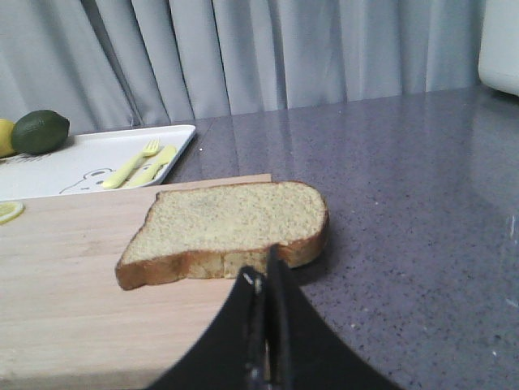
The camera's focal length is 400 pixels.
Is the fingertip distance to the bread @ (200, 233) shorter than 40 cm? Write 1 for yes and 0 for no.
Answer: 1
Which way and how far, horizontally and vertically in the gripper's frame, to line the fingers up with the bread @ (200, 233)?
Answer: left: 4.3 cm, down: 5.8 cm
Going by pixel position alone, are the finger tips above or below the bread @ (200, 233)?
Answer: below
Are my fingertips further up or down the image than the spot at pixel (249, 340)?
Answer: up
